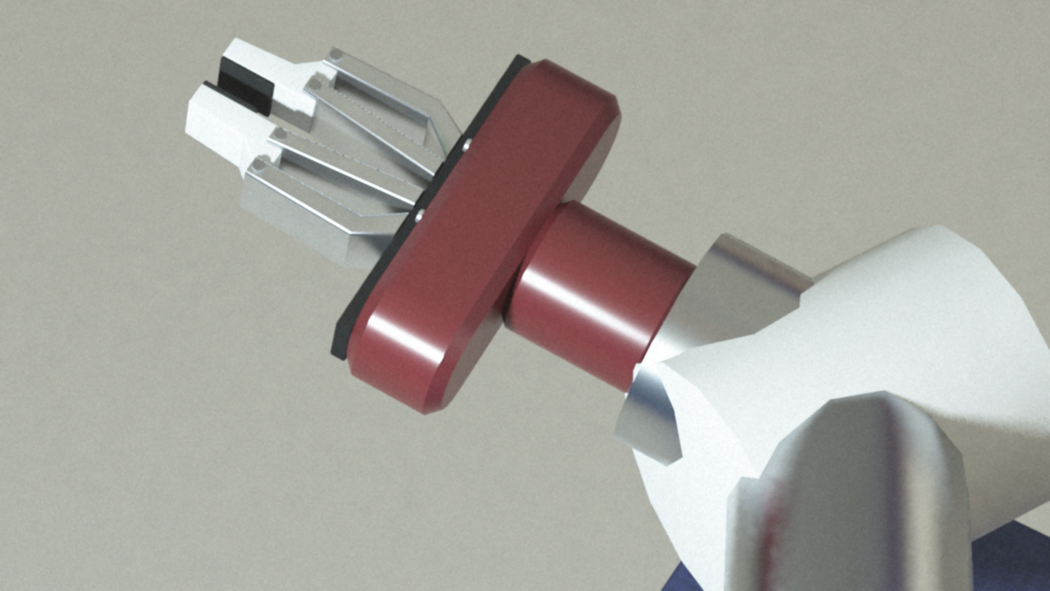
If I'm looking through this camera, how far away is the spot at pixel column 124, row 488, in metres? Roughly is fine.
2.6
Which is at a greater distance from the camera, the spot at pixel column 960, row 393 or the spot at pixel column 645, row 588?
spot at pixel column 645, row 588
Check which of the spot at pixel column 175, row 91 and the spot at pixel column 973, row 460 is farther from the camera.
spot at pixel column 175, row 91
